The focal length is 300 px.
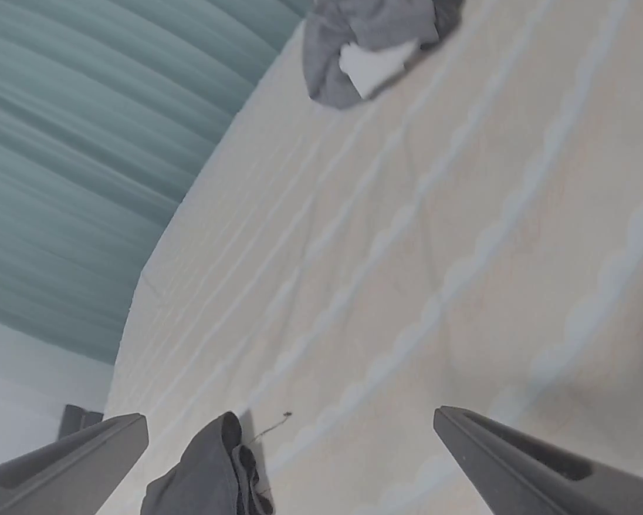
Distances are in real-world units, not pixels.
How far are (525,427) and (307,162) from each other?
38.9 centimetres

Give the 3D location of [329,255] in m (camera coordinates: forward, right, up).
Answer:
(0.295, 0.008, 0.002)

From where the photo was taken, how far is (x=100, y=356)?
2.011 meters

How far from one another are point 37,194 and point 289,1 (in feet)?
5.534

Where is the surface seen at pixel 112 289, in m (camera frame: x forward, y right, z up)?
(1.737, -1.388, -0.208)

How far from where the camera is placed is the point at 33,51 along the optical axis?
88.7cm

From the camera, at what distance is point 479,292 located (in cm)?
17.3

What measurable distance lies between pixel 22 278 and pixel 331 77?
7.536 feet

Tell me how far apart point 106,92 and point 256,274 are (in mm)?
1463

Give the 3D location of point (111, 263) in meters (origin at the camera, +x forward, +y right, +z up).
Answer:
(1.641, -1.316, -0.035)

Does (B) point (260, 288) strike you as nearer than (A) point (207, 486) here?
No

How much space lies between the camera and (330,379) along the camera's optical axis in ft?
0.747

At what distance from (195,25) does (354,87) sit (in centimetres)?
129.9

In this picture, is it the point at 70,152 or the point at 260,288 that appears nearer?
the point at 260,288

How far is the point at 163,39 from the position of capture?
1.114 meters

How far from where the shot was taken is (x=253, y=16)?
1.182 meters

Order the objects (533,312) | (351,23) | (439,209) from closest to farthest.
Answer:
1. (533,312)
2. (439,209)
3. (351,23)

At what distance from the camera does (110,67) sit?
43.07 inches

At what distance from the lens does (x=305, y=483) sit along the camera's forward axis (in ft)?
0.638

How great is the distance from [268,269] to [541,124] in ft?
1.030

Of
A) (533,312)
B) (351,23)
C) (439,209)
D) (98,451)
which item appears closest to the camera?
(98,451)

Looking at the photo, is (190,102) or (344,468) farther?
(190,102)

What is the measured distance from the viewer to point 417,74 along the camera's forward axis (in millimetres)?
309
